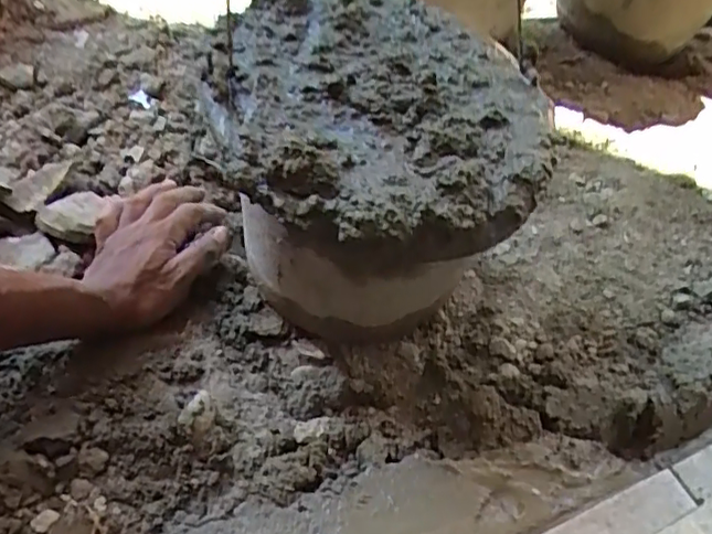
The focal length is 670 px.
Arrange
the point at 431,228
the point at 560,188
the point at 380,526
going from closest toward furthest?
the point at 431,228, the point at 380,526, the point at 560,188

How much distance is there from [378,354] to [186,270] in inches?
7.09

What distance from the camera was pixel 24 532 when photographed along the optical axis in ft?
1.543

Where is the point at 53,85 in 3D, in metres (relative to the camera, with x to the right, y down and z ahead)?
(-0.374, -0.225, 0.827)

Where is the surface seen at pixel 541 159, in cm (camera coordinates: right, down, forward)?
(12.3, -7.2, 44.4)

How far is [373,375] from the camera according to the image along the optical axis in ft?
1.853

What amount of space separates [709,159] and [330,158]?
57.3cm

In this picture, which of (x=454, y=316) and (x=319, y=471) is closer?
(x=319, y=471)

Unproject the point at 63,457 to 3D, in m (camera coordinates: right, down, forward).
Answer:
(-0.214, 0.139, 0.494)

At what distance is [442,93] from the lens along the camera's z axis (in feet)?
1.603

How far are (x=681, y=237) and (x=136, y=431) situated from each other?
57.3cm

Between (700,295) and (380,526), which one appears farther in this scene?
(700,295)

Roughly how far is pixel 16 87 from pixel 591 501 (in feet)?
2.541

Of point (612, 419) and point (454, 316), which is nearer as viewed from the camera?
point (612, 419)

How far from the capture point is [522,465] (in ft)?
1.611

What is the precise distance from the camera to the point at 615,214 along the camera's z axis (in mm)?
722

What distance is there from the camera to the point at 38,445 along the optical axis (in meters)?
0.491

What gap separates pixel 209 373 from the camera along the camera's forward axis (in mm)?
556

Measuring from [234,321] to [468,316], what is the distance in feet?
0.699

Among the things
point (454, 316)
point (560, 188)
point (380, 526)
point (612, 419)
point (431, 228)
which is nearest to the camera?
point (431, 228)

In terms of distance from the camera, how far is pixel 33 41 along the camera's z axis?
2.940 feet

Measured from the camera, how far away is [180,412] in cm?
52.2

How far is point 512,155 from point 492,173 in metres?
0.033
